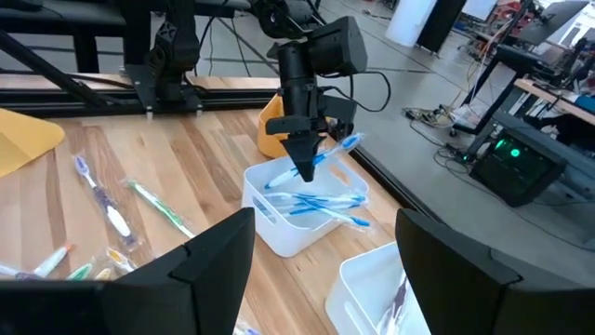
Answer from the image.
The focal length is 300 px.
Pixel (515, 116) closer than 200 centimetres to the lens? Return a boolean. False
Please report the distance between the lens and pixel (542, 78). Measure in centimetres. Around 274.5 centimetres.
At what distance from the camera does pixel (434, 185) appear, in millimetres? I'd say 2496 millimetres.
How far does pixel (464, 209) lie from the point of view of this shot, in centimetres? I'd say 234.1 centimetres.
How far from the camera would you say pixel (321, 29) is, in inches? I'd estimate 16.7 inches.
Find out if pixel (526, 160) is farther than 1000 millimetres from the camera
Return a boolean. True
